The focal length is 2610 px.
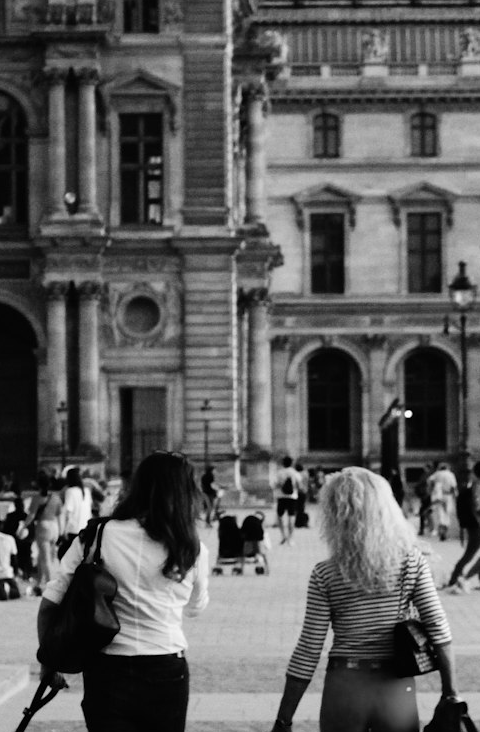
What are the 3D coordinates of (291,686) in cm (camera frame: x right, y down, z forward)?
(20, 126, 1031)

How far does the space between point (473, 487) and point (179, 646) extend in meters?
27.6

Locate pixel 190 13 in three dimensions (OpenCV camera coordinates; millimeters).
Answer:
(-1285, -9148, 67634)

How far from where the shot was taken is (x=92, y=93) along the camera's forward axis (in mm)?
66939

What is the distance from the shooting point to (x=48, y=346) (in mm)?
67523

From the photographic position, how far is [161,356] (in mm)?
68081

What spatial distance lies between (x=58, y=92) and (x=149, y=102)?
2.56m

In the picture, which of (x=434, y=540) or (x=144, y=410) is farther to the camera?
(x=144, y=410)

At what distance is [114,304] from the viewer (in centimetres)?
6799

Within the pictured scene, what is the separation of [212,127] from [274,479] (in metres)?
15.4

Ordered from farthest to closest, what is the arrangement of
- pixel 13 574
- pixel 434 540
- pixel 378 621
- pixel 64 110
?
pixel 64 110
pixel 434 540
pixel 13 574
pixel 378 621

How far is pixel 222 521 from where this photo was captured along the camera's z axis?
41095 mm

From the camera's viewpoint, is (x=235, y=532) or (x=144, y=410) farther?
(x=144, y=410)

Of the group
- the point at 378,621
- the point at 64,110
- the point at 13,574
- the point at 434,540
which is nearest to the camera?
the point at 378,621

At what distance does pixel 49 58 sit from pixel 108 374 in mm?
8311

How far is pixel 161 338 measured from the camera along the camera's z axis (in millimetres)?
68071

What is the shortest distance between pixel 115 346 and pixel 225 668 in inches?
1772

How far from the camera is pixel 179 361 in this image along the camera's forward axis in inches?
2680

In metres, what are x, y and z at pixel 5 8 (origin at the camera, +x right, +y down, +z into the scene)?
(-6.09, -9.28, 67.65)

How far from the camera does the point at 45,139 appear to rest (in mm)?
67843

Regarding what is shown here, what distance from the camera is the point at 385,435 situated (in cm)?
6767

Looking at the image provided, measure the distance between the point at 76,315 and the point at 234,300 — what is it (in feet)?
14.6

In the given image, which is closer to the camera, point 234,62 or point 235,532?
point 235,532
